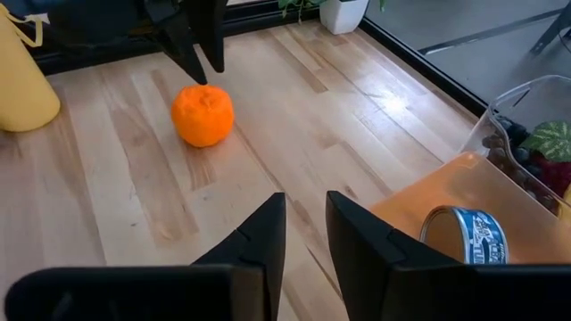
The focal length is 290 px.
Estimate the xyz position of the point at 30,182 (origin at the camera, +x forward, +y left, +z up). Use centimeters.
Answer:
(30.9, 27.3, -2.7)

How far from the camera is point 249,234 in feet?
0.24

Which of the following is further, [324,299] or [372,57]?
[372,57]

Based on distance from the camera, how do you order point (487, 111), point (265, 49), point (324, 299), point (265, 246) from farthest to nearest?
point (265, 49) > point (487, 111) > point (324, 299) > point (265, 246)

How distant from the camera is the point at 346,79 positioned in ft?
1.59

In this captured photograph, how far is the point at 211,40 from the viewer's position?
282 mm

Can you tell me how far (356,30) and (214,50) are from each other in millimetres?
405

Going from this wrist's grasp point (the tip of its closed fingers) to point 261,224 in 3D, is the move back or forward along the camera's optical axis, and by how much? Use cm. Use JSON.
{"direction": "back", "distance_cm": 3.1}

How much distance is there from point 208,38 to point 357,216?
25.7 cm

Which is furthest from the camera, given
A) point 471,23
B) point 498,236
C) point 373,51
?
point 471,23

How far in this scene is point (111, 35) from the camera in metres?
0.19

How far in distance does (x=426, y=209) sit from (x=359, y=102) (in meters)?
0.19

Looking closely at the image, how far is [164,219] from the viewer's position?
0.30m

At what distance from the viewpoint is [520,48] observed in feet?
8.00

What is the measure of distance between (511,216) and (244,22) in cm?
49.8

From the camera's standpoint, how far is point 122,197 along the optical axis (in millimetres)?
310

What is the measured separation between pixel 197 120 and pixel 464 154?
29.7cm

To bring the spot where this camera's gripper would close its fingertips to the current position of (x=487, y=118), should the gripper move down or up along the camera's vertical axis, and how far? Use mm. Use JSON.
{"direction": "up", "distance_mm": 60}

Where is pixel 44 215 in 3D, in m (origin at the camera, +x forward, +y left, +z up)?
(0.289, 0.241, -0.058)

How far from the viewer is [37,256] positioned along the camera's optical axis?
265mm

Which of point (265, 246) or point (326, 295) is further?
point (326, 295)

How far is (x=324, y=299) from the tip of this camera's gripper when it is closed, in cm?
19.7

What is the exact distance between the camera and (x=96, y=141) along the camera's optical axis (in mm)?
352

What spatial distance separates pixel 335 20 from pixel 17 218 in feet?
1.80

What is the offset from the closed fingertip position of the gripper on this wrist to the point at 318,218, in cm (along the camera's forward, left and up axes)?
(21.1, -2.8, -4.8)

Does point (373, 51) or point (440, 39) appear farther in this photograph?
point (440, 39)

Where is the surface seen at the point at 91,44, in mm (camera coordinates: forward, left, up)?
(190, 127, 75)
